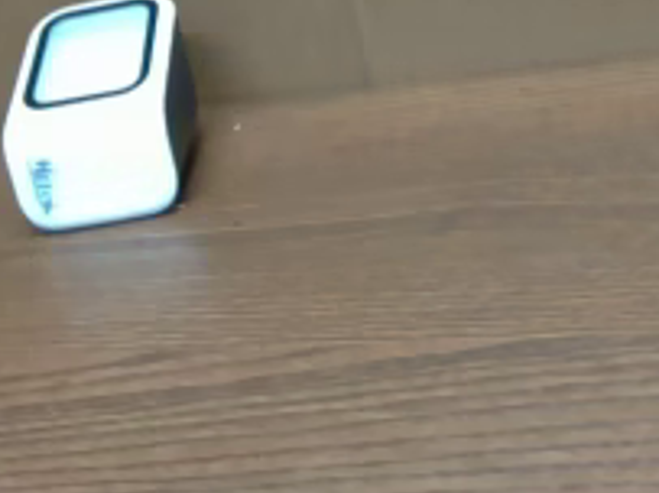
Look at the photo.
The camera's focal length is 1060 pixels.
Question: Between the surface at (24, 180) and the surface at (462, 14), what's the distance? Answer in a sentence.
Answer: Between the surface at (24, 180) and the surface at (462, 14), the distance is 10.5 inches.

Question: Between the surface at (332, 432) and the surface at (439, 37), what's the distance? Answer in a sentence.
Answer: Between the surface at (332, 432) and the surface at (439, 37), the distance is 12.3 inches.

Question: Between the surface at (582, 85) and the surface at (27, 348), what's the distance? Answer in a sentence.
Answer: Between the surface at (582, 85) and the surface at (27, 348), the distance is 12.9 inches.

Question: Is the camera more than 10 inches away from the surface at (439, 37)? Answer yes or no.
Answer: yes

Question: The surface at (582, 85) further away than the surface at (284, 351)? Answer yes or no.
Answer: yes

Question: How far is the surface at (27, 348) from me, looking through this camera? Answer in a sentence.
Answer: The z-distance from the camera to the surface at (27, 348) is 19.0 inches.

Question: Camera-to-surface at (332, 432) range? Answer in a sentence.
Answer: The camera sees the surface at (332, 432) at a depth of 15.4 inches.

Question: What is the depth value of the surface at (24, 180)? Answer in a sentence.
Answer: Relative to the camera, the surface at (24, 180) sits at a depth of 22.1 inches.

